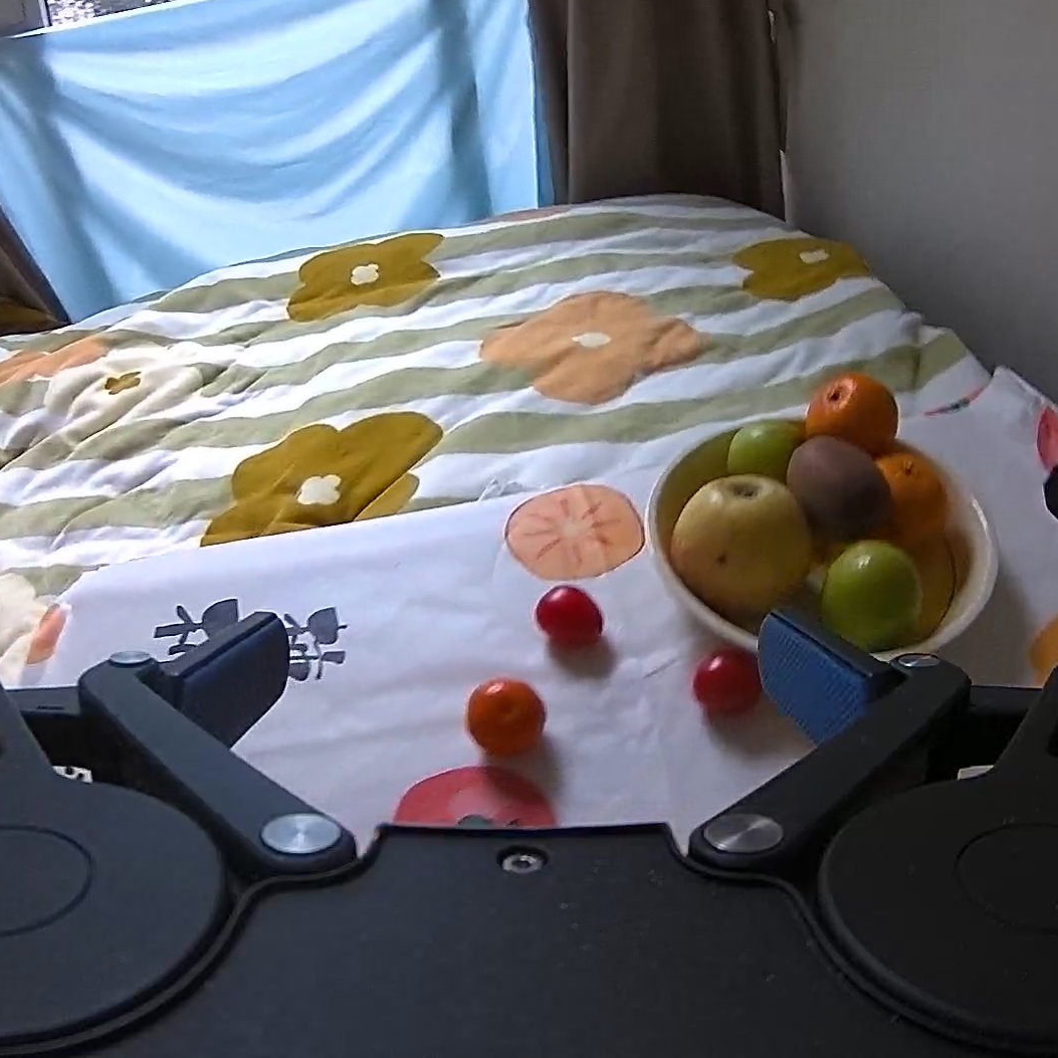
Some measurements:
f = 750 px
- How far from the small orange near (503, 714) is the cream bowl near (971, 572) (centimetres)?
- About 26.1 cm, straight-line.
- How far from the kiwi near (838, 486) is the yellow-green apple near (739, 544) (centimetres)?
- About 6.3 cm, straight-line.
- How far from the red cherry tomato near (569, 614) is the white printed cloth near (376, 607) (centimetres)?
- About 11.5 cm, straight-line.
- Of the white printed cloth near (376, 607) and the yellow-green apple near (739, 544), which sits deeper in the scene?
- The white printed cloth.
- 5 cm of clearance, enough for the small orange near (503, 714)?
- Yes.
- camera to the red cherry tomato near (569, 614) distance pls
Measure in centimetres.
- It's about 37.3 cm away.
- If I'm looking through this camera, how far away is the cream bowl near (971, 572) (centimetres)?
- That's 35.4 cm.
